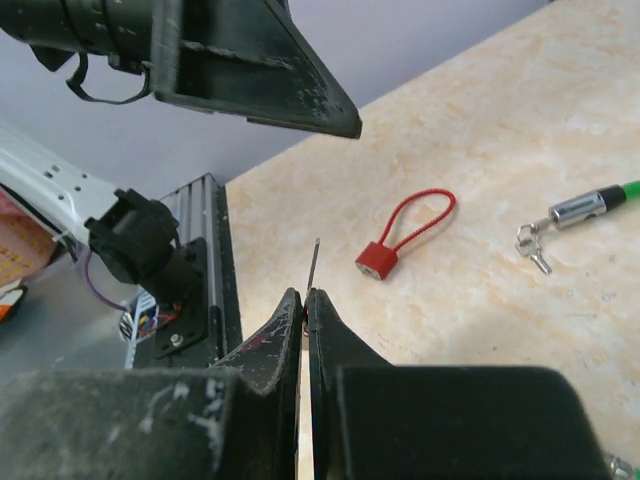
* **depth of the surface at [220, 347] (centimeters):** 43.9
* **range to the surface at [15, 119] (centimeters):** 63.9
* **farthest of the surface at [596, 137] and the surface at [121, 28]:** surface at [596, 137]
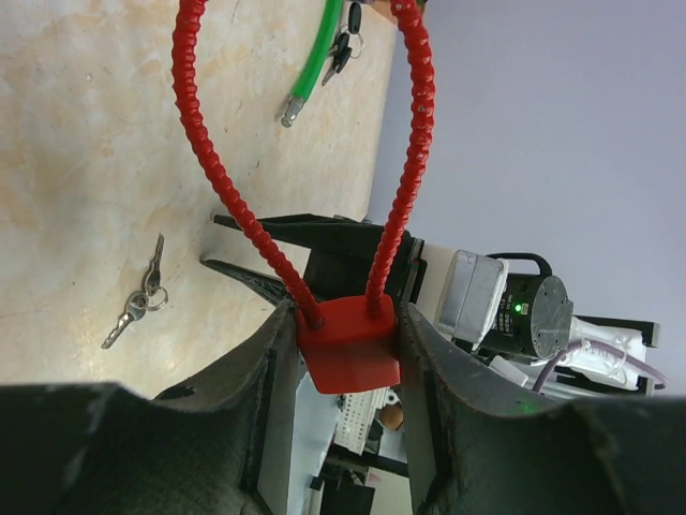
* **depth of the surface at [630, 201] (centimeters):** 80.5
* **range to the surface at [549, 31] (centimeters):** 74.3
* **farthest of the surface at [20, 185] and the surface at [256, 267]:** surface at [256, 267]
